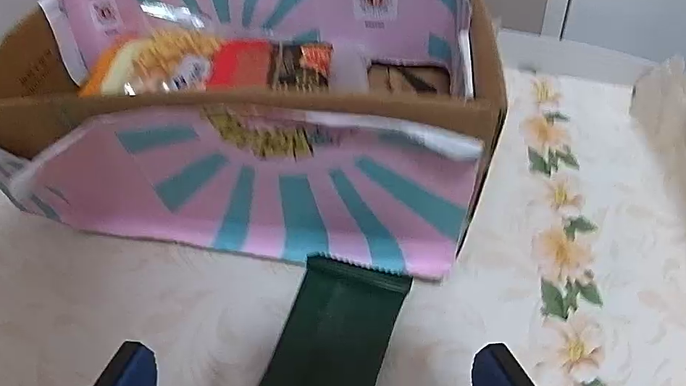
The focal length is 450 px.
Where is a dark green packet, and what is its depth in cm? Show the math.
Location: (325, 360)
Opposite edges: (278, 344), (377, 376)
Size in pixels = √((377 - 278)² + (376 - 344)²) = 104 px
Physical size ≈ 4.8 cm
Distance = focal length · physical size / size in pixels = 450 · 4.8 / 104 = 20.8 cm
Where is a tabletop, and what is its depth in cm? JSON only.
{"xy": [637, 287], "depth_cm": 19.7}
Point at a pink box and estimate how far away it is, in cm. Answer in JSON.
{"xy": [282, 200], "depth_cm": 19.9}
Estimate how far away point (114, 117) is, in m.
0.167
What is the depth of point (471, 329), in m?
0.199
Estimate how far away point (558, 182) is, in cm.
24.6
